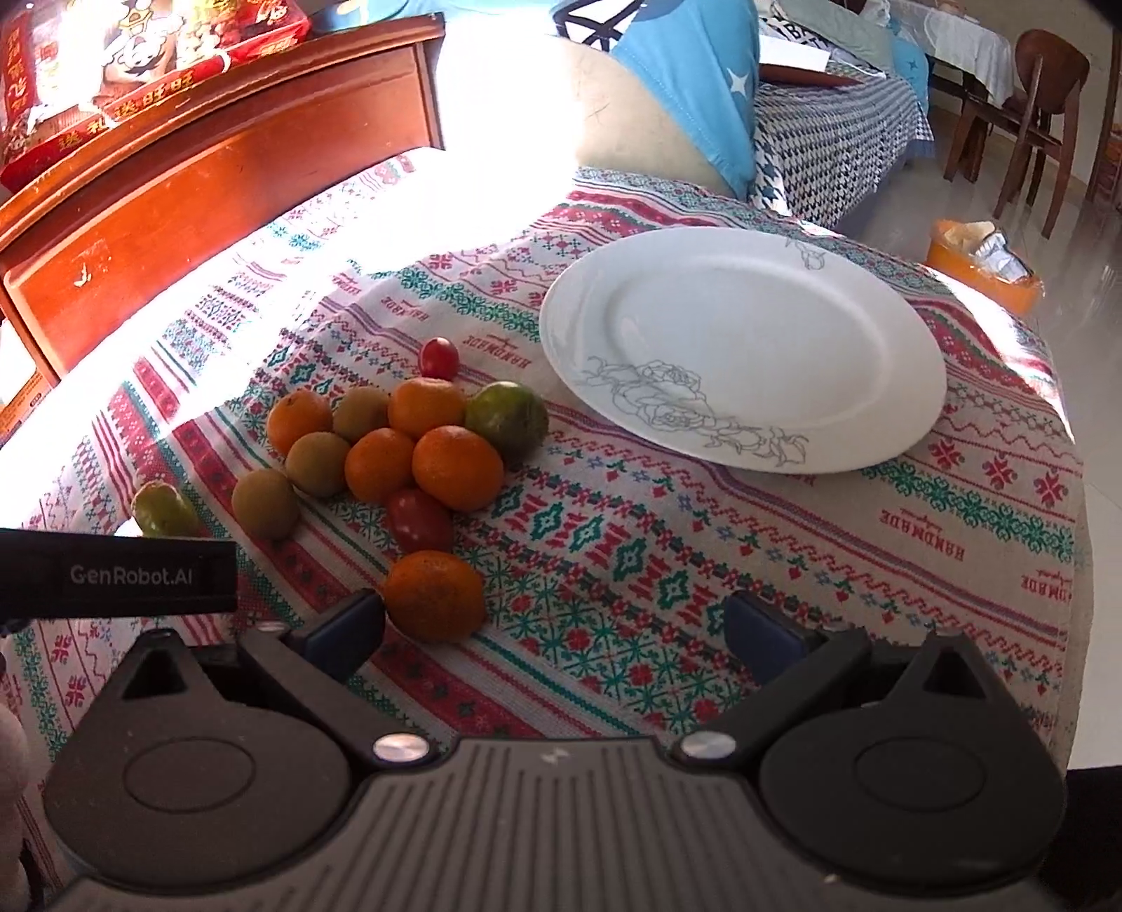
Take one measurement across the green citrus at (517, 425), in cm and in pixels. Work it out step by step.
Actual size: about 3.1 cm
Endpoints: (481, 390), (539, 446)
Apparent size = sqrt((539 - 481)^2 + (446 - 390)^2) = 81 px
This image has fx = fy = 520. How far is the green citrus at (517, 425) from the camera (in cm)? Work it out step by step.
Distance = focal length * actual size / apparent size = 520 * 3.1 / 81 = 19.9 cm
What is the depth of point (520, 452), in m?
0.194
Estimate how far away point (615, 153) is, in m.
0.379
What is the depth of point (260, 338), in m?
0.275
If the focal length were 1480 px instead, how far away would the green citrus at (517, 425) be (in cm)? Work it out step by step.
Distance = focal length * actual size / apparent size = 1480 * 3.1 / 81 = 56.6 cm
